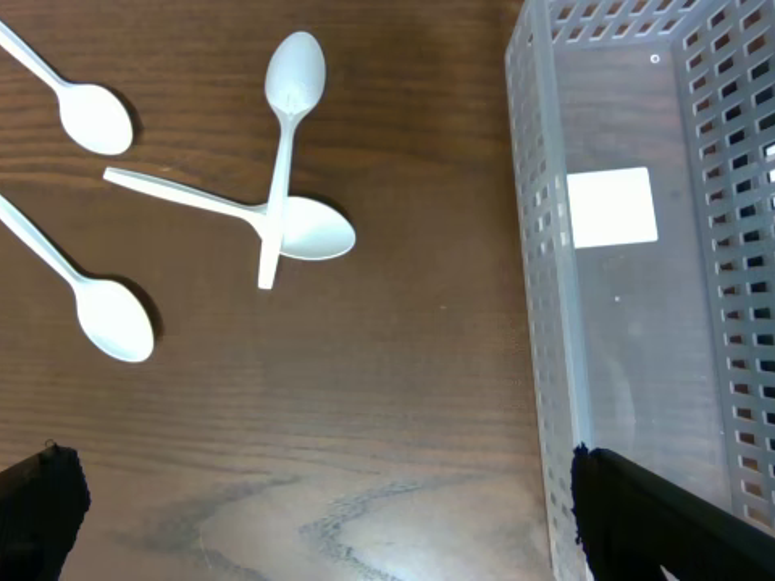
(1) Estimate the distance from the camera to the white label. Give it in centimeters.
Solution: The camera is 31.3 cm from the white label.
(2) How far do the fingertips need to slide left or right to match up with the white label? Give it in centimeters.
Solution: Best guess: 17.4 cm to the right.
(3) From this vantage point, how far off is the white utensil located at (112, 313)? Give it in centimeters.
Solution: It's roughly 31.9 cm from the lens.
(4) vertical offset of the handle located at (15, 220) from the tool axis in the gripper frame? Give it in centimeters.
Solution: For the arm to point straight at the handle located at (15, 220), its up/down shift in the gripper frame is 3.5 cm down.
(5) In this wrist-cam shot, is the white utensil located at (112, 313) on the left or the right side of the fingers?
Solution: From what I can see, left.
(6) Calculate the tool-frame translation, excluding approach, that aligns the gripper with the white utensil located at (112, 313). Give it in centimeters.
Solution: The gripper should go 12.8 cm to the left and 8.1 cm down.
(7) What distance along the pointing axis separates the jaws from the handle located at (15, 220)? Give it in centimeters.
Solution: Around 25.1 cm to go.
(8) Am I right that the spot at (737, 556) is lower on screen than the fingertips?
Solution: Yes.
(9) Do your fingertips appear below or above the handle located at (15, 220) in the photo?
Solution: In the photo, the fingertips are below the handle located at (15, 220).
